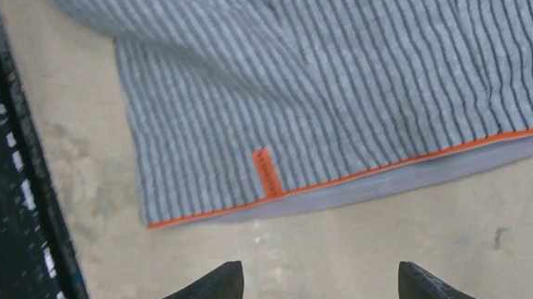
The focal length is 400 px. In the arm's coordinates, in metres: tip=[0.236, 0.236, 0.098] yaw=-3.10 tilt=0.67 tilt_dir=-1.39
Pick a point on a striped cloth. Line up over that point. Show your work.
Striped cloth: pixel (334, 59)
Spot straight below the gripper: (336, 214)
Offset right in the picture ≈ -0.001 m
Offset up in the picture ≈ 0.090 m
Picture right, in the arm's axes = (cos(yaw), sin(yaw)) = (cos(-3.10), sin(-3.10)) = (-0.999, -0.042)
Picture up, in the arm's axes = (-sin(yaw), cos(yaw)) = (0.042, -0.999)
Move = offset right × picture right + offset up × picture up = -0.001 × (-0.999, -0.042) + 0.090 × (0.042, -0.999) = (0.005, -0.090) m
New position = tip + move = (0.236, 0.236) + (0.005, -0.090) = (0.241, 0.146) m
Length of the move = √(0.005² + (-0.090)²) = 0.090 m
Lined up before the move (within 0.02 m)? 0.090 ≥ 0.02, so no
